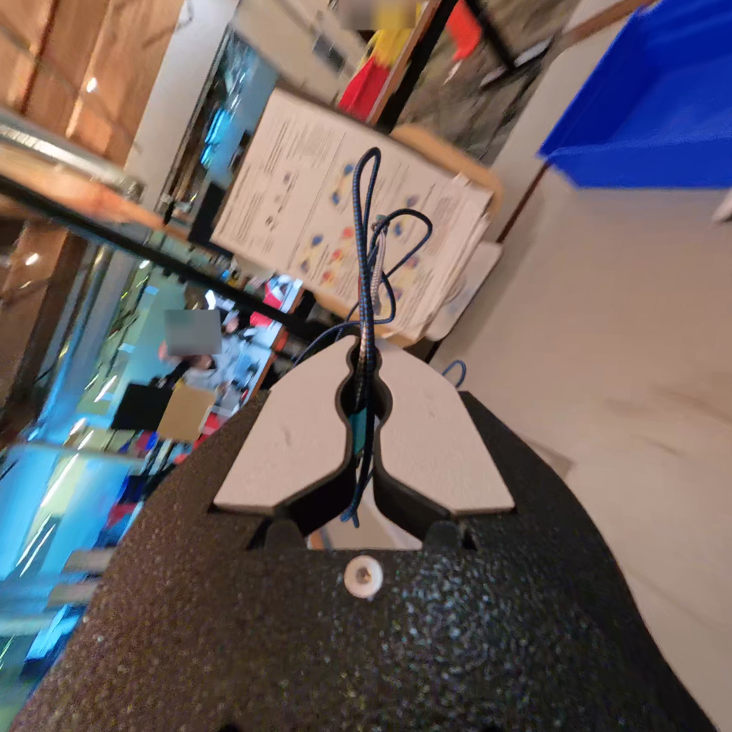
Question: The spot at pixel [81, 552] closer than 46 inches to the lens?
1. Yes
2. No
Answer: 2. No

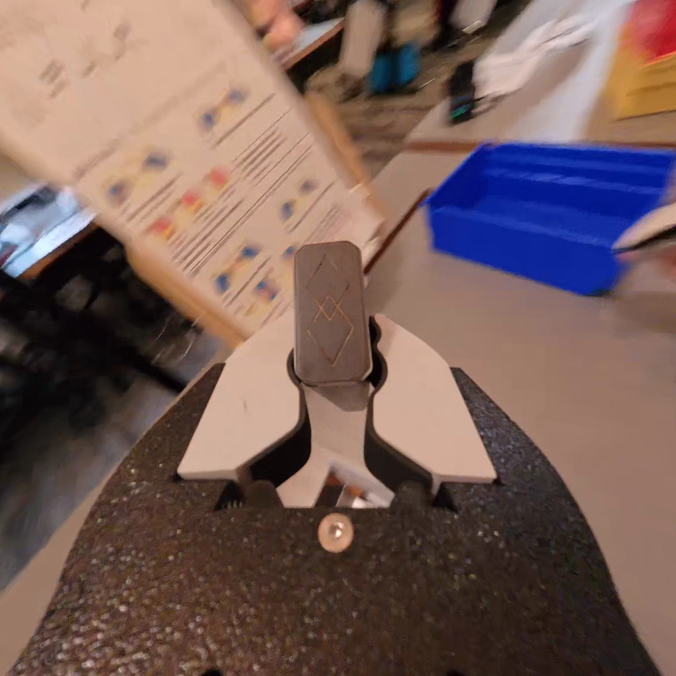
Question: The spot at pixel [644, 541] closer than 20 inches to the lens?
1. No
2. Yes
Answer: 2. Yes

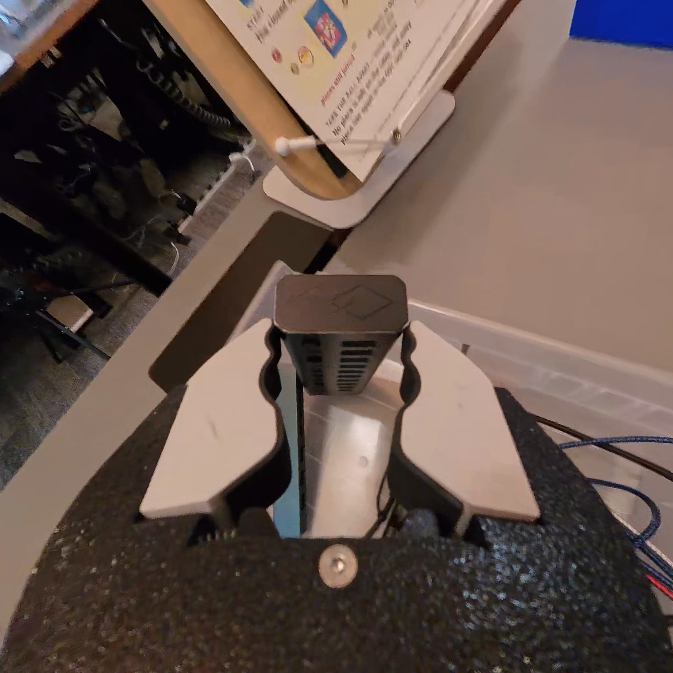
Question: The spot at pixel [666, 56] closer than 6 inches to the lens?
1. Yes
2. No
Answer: 2. No

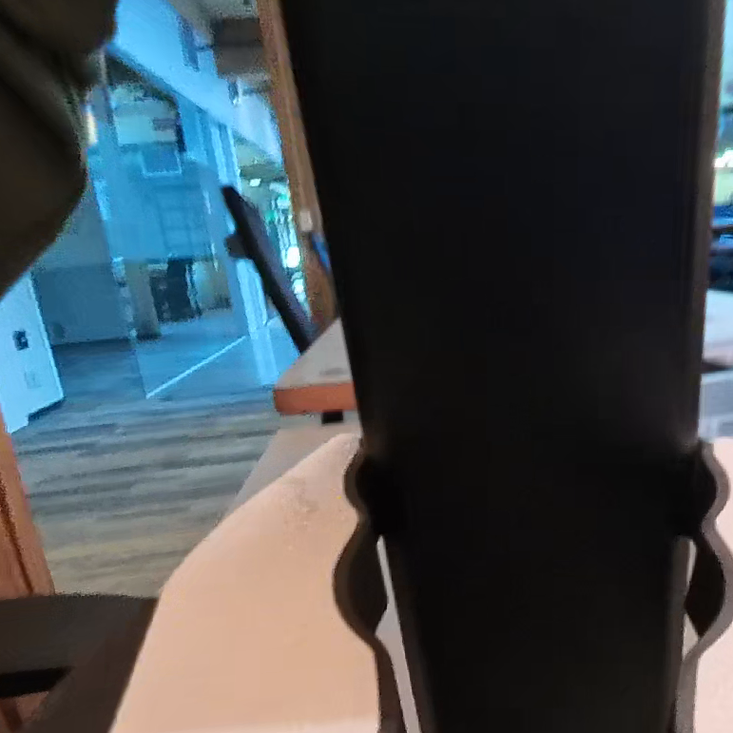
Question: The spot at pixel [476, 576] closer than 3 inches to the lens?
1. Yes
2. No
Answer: 2. No

